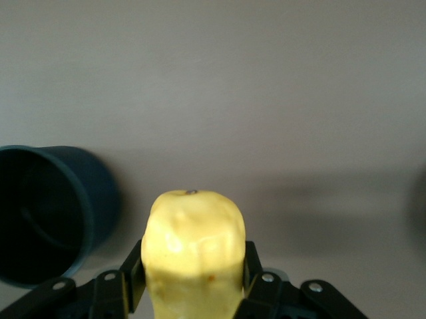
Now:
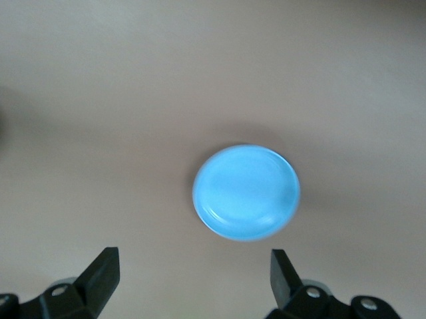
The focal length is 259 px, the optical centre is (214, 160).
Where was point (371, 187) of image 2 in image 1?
out of view
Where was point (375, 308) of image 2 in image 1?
on the gripper
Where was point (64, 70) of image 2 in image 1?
[214, 105]
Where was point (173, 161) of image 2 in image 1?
[385, 190]
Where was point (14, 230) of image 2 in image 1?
out of view
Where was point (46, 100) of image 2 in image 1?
[194, 150]
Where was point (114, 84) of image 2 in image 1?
[281, 103]
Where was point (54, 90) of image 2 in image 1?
[204, 134]
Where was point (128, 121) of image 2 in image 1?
[307, 149]
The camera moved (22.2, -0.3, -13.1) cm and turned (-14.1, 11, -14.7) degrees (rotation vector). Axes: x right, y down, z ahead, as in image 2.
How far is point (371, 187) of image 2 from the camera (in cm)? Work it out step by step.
Same point in image 1: out of view, so can't triangulate
Depth by eye ≈ 51.4 cm
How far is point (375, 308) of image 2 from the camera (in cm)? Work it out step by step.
Same point in image 1: it moves with the camera, so can't triangulate
Depth by eye ≈ 9.2 cm
